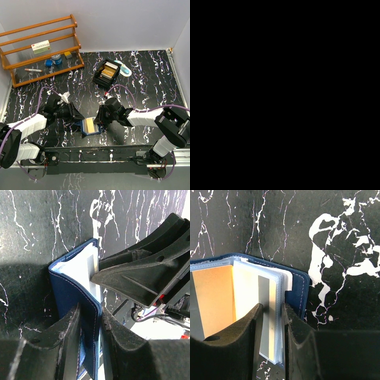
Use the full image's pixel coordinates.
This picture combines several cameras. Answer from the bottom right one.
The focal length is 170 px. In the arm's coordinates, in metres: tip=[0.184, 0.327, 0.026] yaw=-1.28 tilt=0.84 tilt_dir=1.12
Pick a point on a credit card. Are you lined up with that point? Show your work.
Credit card: at (247, 285)
Spot straight below the gripper: (271, 307)
Offset right in the picture ≈ -0.027 m
Offset up in the picture ≈ 0.015 m
Picture right, in the arm's axes = (cos(yaw), sin(yaw)) = (cos(-1.28), sin(-1.28)) = (0.287, -0.958)
Picture up, in the arm's axes = (-sin(yaw), cos(yaw)) = (0.958, 0.287)
Move = offset right * picture right + offset up * picture up = -0.027 * (0.287, -0.958) + 0.015 * (0.958, 0.287) = (0.007, 0.030) m
Target = tip + move = (0.184, 0.327) + (0.007, 0.030) = (0.191, 0.357) m
Length of the move = sqrt(0.007^2 + 0.030^2) = 0.031 m
Lined up (within 0.02 m)? 0.031 >= 0.02, so no
